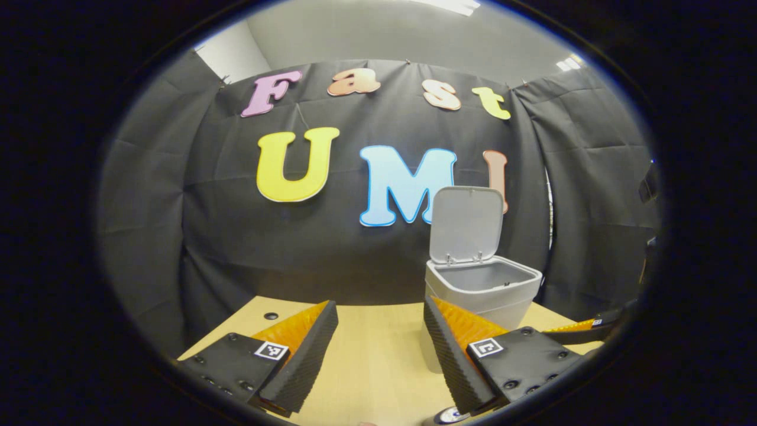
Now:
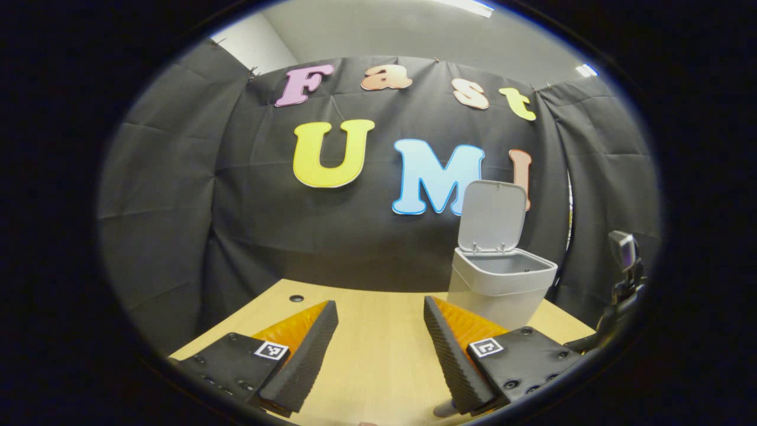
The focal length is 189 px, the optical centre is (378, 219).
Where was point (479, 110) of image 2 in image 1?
[450, 112]
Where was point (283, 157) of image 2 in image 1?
[247, 171]
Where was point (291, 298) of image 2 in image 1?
[266, 315]
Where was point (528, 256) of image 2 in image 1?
[508, 264]
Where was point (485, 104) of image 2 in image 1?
[457, 105]
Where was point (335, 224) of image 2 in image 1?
[302, 239]
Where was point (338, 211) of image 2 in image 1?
[304, 225]
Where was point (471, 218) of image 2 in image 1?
[443, 227]
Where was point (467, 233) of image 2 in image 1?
[439, 244]
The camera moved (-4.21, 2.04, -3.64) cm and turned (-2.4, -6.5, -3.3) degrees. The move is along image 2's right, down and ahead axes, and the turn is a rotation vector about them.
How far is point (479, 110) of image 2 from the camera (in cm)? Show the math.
Match in image 1: (450, 112)
Lens distortion: too large to triangulate
Depth by eye ≈ 72.9 cm
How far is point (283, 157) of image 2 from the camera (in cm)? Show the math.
Match in image 1: (247, 171)
Lens distortion: too large to triangulate
Depth by eye ≈ 75.6 cm
